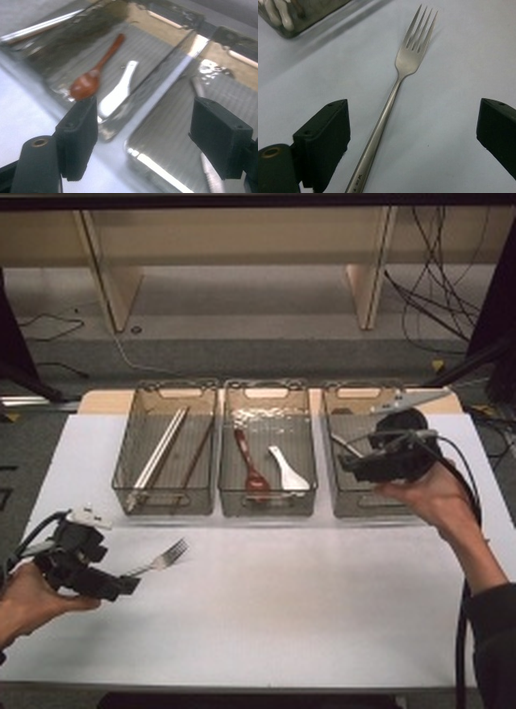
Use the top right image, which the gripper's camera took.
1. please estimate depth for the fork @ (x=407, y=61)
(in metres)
Around 0.167 metres.
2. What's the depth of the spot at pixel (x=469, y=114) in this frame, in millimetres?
Close to 157 millimetres.
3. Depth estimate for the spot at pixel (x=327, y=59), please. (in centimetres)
I'd estimate 16.6 centimetres.
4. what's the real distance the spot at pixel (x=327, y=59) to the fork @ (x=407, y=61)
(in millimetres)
Somewhere around 75 millimetres.
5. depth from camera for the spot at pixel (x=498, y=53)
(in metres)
0.172 metres.
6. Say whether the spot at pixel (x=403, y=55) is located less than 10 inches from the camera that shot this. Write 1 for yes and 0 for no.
1
